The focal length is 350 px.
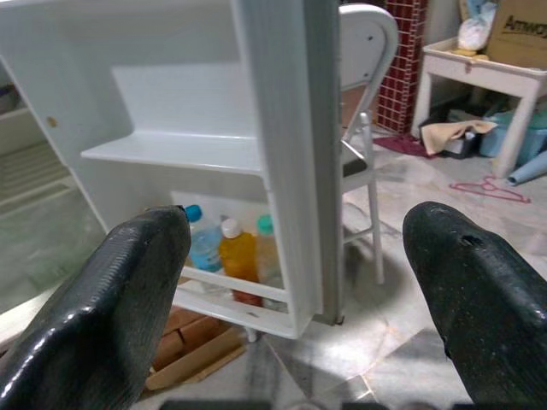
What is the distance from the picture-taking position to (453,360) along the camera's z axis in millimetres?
77

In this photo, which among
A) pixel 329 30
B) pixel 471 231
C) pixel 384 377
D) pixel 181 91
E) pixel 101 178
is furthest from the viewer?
pixel 384 377

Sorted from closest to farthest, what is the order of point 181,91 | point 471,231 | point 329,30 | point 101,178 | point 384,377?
point 471,231
point 329,30
point 181,91
point 101,178
point 384,377

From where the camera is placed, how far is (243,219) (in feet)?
1.860

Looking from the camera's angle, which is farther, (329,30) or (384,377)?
(384,377)

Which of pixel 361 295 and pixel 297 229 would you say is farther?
pixel 361 295

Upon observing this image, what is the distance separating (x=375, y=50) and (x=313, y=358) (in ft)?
2.387

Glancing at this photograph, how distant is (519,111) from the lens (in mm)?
1189

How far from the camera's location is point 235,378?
870 millimetres

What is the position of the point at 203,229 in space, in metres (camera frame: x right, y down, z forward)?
(-0.120, 0.042, 0.586)

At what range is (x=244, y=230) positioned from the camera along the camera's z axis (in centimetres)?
58.0

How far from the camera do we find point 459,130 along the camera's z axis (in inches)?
54.56

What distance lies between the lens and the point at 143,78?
481mm

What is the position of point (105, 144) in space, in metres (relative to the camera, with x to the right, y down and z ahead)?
(-0.269, -0.094, 0.552)

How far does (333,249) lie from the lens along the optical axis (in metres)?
0.545

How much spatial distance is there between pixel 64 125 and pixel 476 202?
1.263 meters

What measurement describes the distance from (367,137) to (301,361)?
58.3 centimetres

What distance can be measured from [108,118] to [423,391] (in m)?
0.859

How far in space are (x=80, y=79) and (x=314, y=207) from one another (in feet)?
1.278

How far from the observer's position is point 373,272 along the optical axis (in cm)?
105.4

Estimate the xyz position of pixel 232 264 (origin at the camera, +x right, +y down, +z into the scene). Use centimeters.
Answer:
(-7.2, 10.0, 58.3)

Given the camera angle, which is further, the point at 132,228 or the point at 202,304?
the point at 202,304

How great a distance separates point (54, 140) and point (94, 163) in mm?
65
